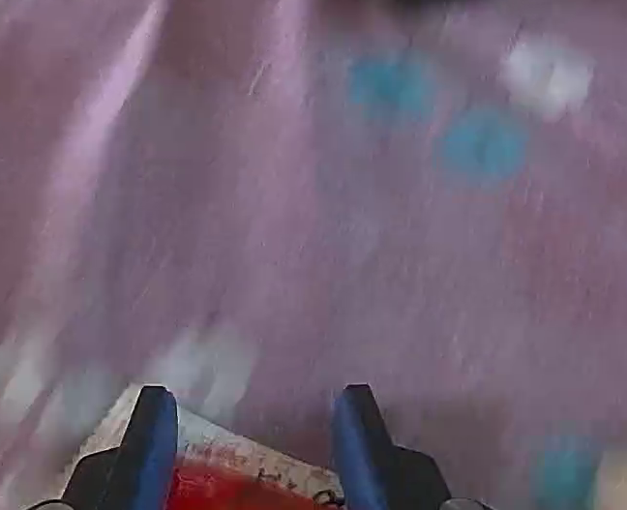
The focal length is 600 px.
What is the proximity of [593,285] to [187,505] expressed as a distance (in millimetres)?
106

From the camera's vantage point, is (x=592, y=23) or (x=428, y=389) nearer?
(x=428, y=389)

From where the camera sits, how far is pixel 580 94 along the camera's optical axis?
15.7 cm

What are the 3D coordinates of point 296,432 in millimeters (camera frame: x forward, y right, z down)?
(125, -3, 38)

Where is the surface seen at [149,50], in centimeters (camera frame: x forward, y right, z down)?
(17.0, -4.9, -6.3)

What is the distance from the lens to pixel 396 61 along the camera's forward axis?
166 millimetres

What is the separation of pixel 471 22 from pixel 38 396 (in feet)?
0.531

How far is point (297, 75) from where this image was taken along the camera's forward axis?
0.539 feet

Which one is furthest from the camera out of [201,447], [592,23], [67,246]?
[592,23]

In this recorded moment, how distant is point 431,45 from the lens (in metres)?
0.167

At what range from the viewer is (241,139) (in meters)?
0.157

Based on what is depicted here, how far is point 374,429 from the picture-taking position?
0.104 meters

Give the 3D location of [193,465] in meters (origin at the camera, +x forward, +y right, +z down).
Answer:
(0.122, -0.025, 0.046)

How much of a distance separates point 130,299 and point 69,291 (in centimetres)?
1.7

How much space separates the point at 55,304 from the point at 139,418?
5.3 cm

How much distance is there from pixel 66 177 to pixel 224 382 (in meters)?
0.075

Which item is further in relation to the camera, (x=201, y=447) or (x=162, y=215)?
(x=162, y=215)

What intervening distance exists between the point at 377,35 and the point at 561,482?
13.1 cm

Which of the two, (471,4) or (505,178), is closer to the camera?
(505,178)

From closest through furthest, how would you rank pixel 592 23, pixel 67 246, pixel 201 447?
pixel 201 447
pixel 67 246
pixel 592 23

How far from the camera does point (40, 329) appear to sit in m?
0.138

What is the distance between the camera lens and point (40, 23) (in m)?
0.191

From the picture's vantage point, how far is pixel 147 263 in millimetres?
144
